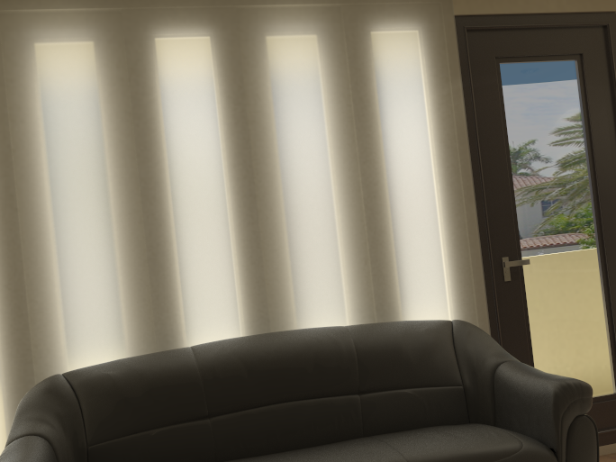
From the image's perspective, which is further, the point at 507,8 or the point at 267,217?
the point at 507,8

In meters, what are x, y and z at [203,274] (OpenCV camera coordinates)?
(-0.50, 0.21, 3.87)

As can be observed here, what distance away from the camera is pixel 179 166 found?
3.87 meters

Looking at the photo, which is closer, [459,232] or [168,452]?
[168,452]

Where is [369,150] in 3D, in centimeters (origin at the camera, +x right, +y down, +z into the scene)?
(32, -41, 410)

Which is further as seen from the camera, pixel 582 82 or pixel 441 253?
pixel 582 82

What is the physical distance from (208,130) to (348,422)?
155cm

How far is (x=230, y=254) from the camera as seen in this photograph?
3902 mm

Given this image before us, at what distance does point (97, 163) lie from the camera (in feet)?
12.4

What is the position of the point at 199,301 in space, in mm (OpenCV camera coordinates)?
(-521, 338, 3852)

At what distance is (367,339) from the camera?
367 centimetres

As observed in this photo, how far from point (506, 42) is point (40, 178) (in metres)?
2.54

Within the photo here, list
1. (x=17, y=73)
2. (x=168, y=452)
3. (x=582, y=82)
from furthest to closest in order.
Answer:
(x=582, y=82) > (x=17, y=73) > (x=168, y=452)

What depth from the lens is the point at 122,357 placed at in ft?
12.3

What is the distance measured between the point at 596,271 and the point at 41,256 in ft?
9.67

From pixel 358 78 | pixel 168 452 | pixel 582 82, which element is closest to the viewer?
pixel 168 452

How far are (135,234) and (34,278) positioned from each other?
49 cm

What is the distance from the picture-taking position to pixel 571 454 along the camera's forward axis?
314cm

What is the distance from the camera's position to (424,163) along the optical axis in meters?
4.17

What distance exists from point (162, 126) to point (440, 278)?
5.27ft

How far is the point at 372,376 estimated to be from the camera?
141 inches

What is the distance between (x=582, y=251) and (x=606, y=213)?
26cm

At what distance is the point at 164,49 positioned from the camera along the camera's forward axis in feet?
12.8
